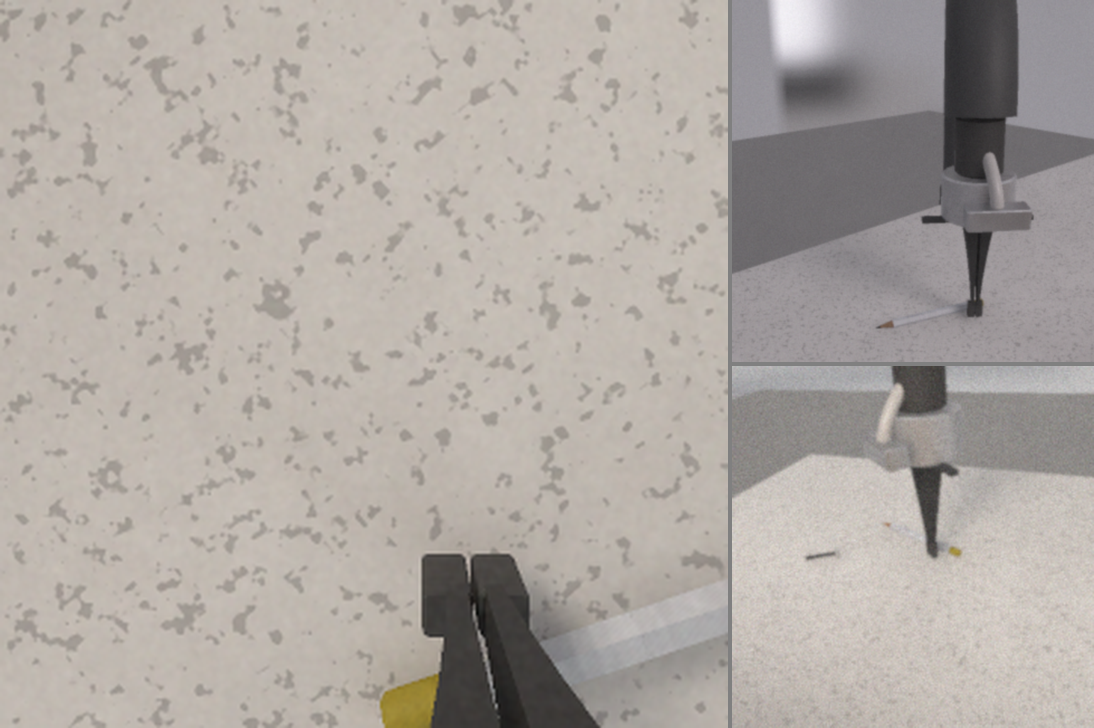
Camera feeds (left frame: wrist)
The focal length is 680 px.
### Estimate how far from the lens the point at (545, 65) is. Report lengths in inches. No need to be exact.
5

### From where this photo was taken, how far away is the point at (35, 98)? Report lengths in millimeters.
142

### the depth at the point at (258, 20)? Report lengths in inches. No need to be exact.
5

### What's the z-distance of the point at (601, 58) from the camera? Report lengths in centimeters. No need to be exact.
13

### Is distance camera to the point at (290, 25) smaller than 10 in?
yes

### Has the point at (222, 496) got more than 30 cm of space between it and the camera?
no

